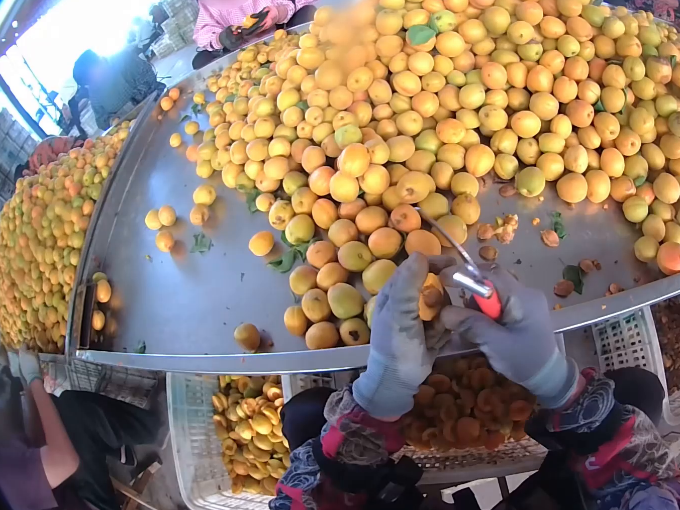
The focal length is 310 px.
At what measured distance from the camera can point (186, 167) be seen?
744 mm

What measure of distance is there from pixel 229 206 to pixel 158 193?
331mm

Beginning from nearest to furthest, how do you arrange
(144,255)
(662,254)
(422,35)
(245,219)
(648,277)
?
(662,254) < (648,277) < (422,35) < (245,219) < (144,255)

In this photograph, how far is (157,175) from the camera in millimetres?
790

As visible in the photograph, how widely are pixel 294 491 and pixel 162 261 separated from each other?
1.814 ft

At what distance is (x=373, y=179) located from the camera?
1.384ft

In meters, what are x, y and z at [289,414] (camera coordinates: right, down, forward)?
(-0.074, 0.200, 0.355)

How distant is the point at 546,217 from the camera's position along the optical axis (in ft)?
1.240

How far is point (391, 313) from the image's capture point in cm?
25.1

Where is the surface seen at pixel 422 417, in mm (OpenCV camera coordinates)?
(164, 358, 595)

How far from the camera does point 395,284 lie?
0.261 meters

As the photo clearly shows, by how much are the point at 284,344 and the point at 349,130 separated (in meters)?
0.336

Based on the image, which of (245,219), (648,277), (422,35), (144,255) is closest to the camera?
(648,277)

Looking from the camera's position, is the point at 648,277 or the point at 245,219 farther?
the point at 245,219

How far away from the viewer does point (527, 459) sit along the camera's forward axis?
1.193 ft

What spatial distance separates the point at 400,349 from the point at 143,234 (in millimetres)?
745

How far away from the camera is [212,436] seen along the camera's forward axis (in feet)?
2.288

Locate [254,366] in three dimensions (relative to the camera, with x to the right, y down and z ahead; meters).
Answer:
(-0.118, 0.143, 0.377)

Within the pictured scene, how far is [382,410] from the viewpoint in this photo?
0.254 m

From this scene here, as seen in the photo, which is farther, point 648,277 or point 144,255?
point 144,255

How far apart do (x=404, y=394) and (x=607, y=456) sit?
0.212 meters

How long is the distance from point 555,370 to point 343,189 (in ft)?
1.127

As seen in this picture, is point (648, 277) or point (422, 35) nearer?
point (648, 277)
